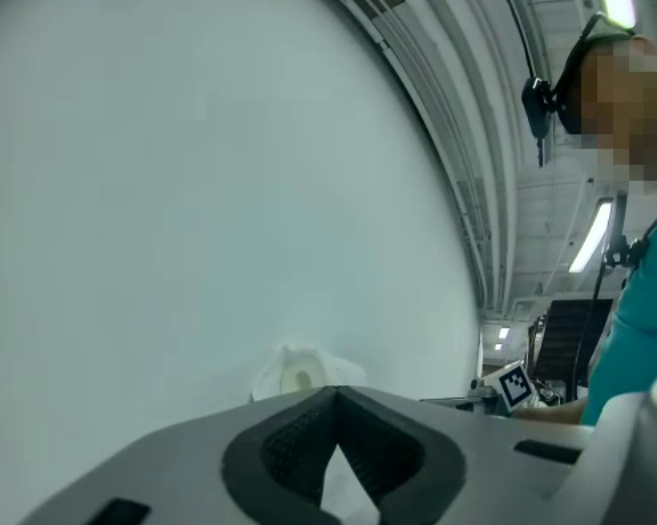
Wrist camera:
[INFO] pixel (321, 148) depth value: 41 centimetres.
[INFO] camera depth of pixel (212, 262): 23 centimetres.
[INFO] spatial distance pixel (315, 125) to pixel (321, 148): 6 centimetres.
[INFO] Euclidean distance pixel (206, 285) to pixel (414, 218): 78 centimetres.
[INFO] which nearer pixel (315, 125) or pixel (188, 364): Pixel (188, 364).
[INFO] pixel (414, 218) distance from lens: 79 centimetres.
